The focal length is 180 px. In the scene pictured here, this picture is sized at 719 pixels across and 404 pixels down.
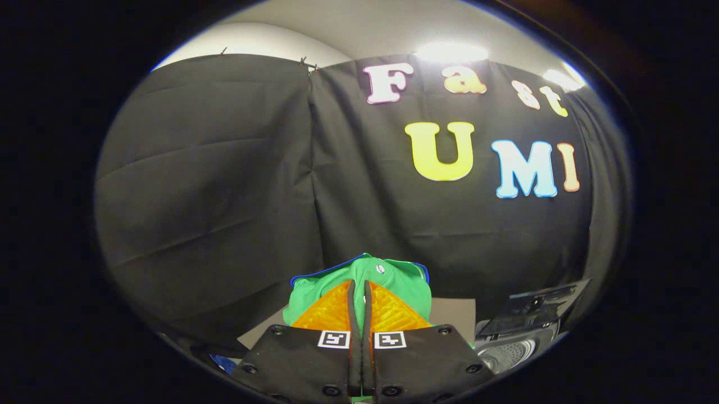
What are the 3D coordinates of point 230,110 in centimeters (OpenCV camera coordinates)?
(-51.7, -44.2, 46.0)

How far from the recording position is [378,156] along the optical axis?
79.4 cm

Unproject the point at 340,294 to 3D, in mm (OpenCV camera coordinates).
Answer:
(-15, 65, 111)

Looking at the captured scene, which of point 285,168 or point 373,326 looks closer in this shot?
point 373,326

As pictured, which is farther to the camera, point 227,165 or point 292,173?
point 292,173

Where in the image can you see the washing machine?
(513, 350)

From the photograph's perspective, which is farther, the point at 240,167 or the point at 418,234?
the point at 418,234

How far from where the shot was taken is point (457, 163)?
2.390ft

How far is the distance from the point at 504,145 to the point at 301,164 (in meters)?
0.953

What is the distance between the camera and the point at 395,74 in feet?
2.229

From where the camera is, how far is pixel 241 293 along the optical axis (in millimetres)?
574

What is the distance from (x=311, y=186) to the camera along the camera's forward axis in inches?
32.58

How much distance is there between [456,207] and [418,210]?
0.179 metres

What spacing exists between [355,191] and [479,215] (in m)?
0.596

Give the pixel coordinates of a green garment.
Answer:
[394,278]

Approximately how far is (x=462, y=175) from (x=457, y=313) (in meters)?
0.669

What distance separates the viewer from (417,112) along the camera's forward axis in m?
0.726

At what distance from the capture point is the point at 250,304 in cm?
59.7

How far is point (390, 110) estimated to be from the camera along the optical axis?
0.747m
